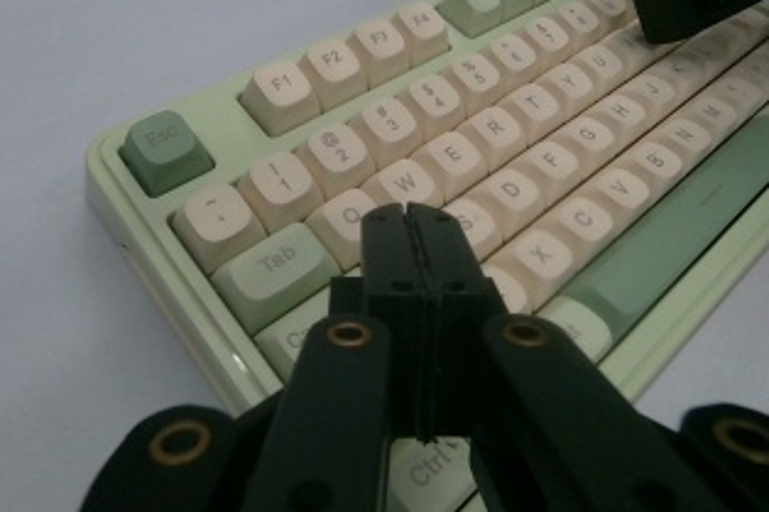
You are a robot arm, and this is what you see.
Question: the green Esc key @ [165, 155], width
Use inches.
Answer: 0.8

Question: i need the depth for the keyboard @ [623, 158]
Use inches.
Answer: 6.5

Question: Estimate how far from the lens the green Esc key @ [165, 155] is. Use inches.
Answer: 5.4

